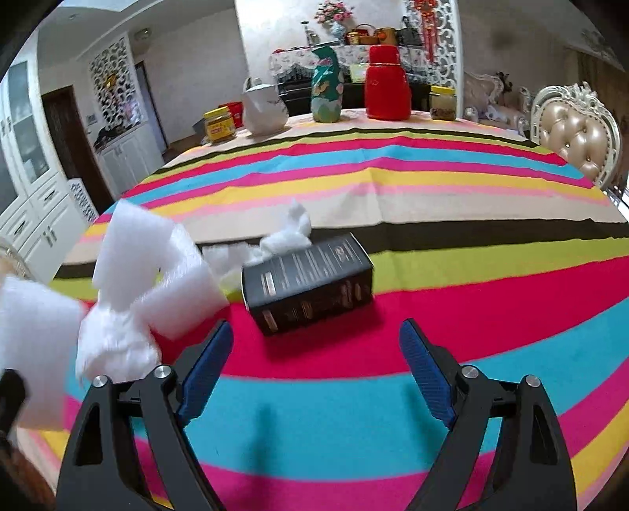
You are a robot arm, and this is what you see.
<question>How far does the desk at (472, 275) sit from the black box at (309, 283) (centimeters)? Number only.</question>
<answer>14</answer>
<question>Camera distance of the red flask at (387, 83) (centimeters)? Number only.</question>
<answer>52</answer>
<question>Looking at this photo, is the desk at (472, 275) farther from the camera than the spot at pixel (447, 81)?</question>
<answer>no</answer>
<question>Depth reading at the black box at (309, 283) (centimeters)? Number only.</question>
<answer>15</answer>
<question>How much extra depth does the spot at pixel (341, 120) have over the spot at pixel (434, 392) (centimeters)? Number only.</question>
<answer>55</answer>
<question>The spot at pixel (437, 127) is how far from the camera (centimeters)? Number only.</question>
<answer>52</answer>
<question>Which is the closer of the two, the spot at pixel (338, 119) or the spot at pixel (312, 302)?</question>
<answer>spot at pixel (312, 302)</answer>
